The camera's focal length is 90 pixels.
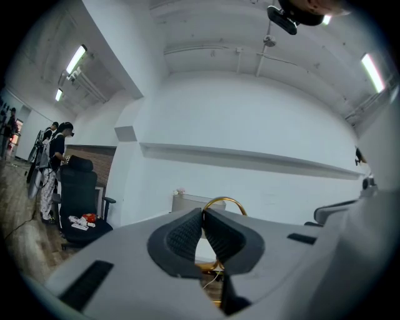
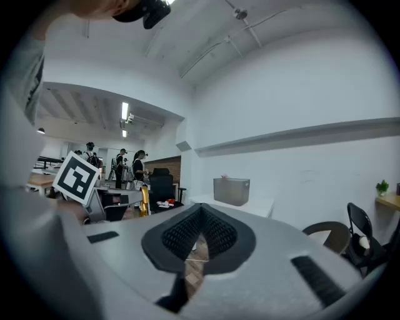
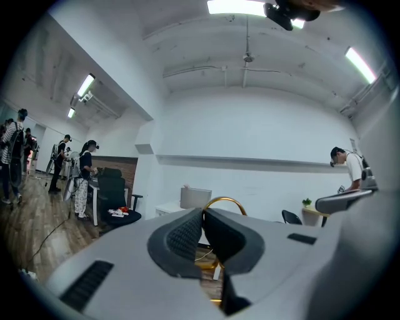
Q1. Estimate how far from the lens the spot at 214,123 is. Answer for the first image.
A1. 40.3 inches

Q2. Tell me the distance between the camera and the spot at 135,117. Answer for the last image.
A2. 87.0 inches

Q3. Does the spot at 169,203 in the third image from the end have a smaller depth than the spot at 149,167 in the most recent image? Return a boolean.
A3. True

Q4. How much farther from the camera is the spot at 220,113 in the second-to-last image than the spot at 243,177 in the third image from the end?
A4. 17.2 inches

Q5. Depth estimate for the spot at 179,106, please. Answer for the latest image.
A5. 71.7 inches

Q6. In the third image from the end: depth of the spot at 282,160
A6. 37.3 inches

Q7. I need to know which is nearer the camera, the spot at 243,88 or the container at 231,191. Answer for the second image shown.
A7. The container at 231,191

